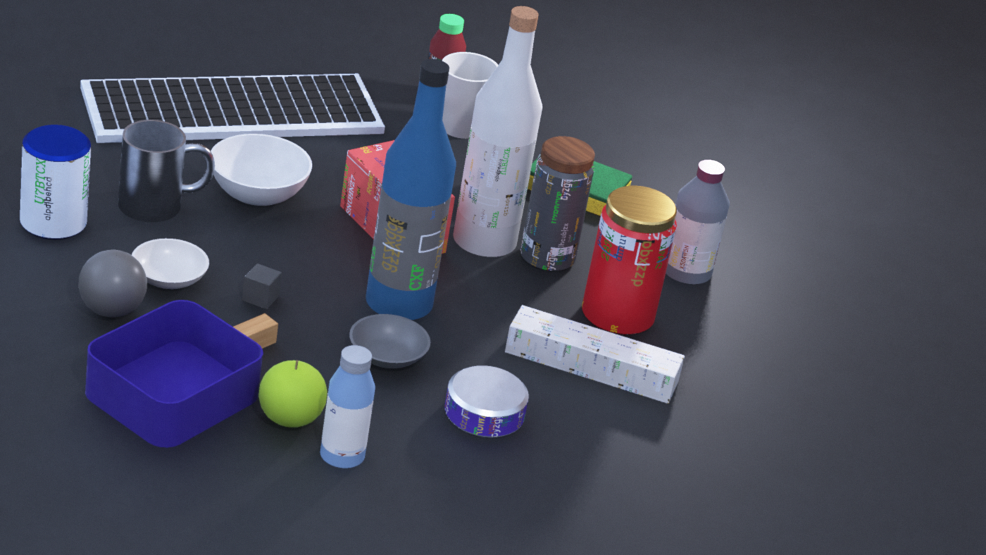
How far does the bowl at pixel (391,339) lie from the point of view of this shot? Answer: ~2.38m
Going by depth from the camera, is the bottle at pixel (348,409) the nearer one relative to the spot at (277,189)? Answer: yes
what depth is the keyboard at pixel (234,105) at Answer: ~2.72m
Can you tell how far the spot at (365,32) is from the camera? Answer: ~2.95m
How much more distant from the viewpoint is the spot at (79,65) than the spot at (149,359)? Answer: ~0.48m
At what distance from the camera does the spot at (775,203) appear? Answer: ~2.75m
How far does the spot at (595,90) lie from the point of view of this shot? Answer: ~2.92m
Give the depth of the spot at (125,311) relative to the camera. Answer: ~2.32m
